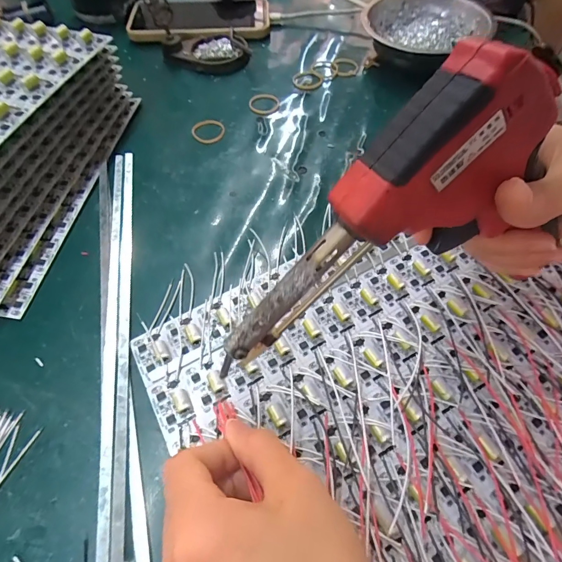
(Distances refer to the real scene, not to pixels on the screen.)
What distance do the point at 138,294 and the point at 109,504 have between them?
12.7cm

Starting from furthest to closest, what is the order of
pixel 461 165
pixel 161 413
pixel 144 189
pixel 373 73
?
pixel 373 73
pixel 144 189
pixel 161 413
pixel 461 165

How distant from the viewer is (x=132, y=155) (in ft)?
1.081

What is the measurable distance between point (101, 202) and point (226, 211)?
0.103m

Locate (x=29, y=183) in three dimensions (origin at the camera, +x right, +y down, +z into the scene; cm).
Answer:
(-19.1, -7.4, 27.7)

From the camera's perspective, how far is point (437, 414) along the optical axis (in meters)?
0.210

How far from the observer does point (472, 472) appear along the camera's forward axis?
0.195 m

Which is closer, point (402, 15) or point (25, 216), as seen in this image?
point (25, 216)

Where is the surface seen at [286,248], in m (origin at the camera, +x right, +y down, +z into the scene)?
(0.004, -0.024, 0.273)

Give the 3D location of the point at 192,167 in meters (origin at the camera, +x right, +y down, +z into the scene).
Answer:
(-0.079, -0.101, 0.324)

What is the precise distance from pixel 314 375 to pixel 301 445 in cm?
3.9

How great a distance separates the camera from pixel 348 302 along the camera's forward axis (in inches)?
9.71

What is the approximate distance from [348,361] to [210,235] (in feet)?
0.461

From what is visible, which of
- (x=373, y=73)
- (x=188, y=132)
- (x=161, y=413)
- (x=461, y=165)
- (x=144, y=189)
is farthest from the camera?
(x=373, y=73)

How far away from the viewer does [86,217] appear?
294 mm

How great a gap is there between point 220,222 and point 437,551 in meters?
0.243

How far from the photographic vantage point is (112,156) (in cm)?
32.9

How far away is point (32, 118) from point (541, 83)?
314 millimetres

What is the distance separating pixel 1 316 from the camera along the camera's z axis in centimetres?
25.0

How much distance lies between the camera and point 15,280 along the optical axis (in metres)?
0.259

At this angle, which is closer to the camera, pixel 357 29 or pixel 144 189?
pixel 144 189

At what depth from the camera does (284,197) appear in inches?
11.78

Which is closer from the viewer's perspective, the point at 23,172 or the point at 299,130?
the point at 23,172
